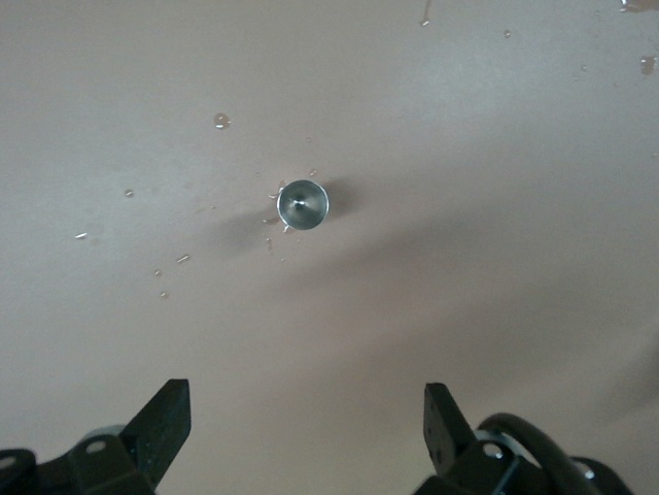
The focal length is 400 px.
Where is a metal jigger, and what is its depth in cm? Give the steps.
Pixel: (303, 201)
Endpoints: (280, 216), (326, 193)
Apparent size = sqrt((326 - 280)^2 + (216 - 193)^2) = 51 px
Actual size: about 4.9 cm
Depth = focal length * actual size / apparent size = 400 * 4.9 / 51 = 38.4 cm
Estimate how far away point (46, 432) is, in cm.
48.2
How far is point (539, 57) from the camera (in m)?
0.51
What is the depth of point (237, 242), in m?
0.48
